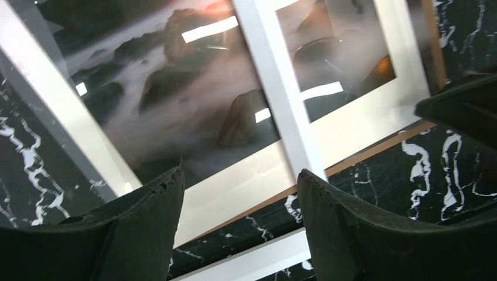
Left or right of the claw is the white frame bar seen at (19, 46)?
Left.
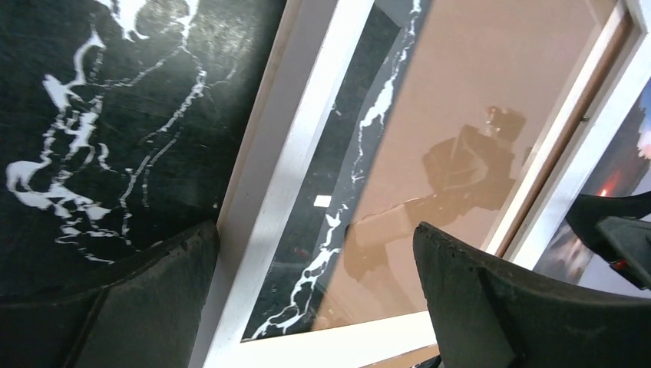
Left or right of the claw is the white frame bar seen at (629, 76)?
Right.
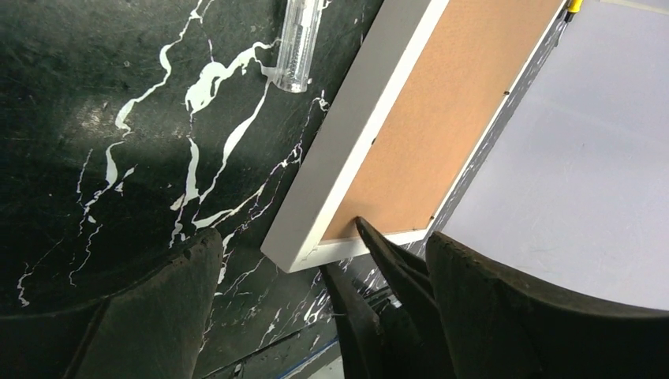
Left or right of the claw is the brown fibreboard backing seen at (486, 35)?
Right.
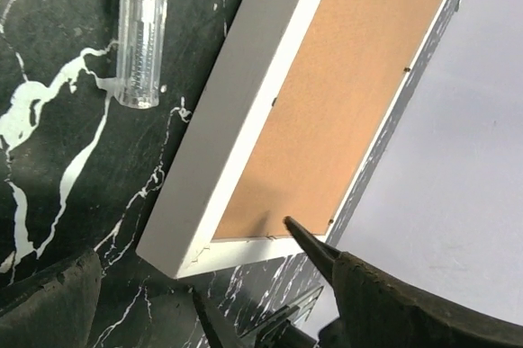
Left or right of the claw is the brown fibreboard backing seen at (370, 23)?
Right.
